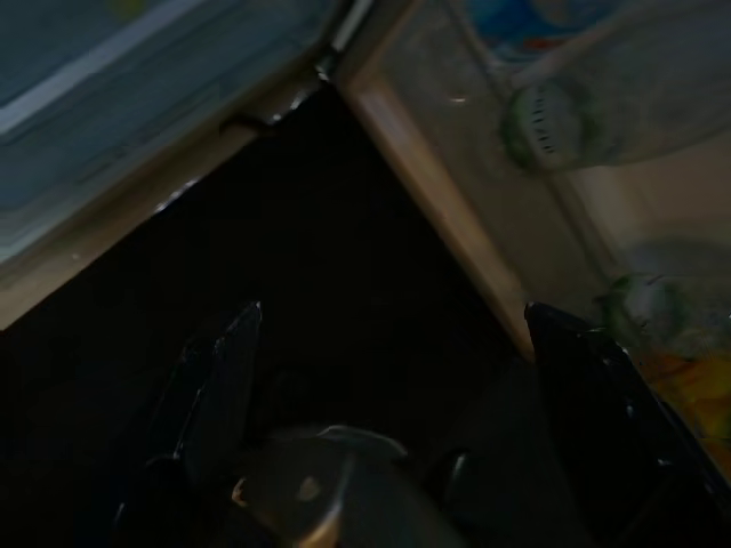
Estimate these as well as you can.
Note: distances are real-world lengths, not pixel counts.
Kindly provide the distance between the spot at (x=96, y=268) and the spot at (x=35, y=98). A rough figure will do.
Approximately 33cm.
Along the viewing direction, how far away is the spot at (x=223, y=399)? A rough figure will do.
Approximately 8cm.
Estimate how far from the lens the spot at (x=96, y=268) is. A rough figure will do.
Approximately 58cm.
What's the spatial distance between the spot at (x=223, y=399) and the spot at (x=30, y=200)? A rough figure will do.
Approximately 45cm.
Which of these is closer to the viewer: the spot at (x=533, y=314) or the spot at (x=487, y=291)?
The spot at (x=533, y=314).
